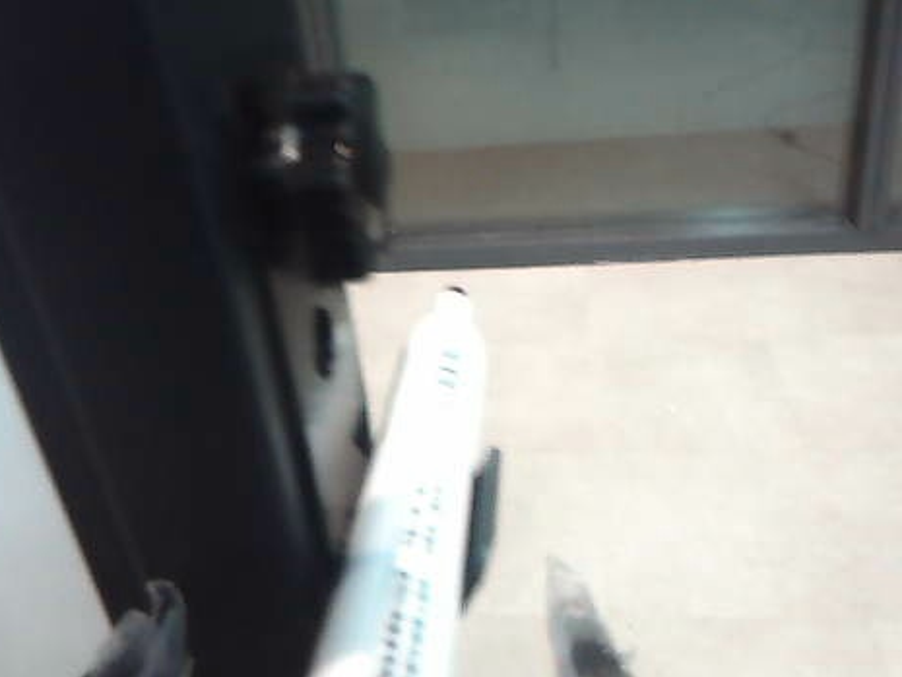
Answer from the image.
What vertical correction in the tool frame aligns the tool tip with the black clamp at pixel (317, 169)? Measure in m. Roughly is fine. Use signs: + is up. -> 0.05
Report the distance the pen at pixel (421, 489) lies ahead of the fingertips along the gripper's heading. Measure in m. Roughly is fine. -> 0.02
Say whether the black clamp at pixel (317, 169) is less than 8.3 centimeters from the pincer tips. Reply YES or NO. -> YES
